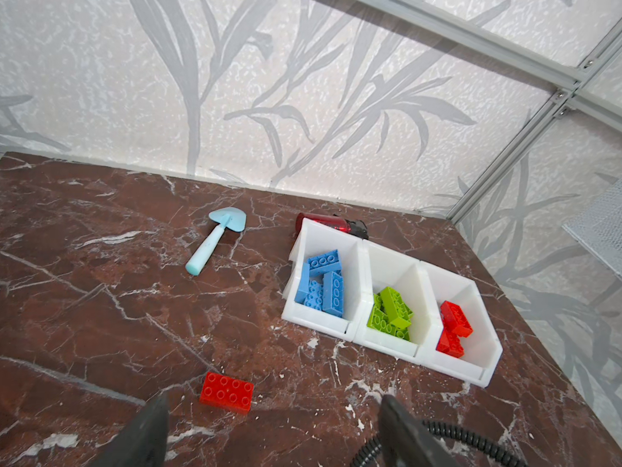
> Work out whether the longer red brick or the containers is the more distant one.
The containers
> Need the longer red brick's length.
6.4 centimeters
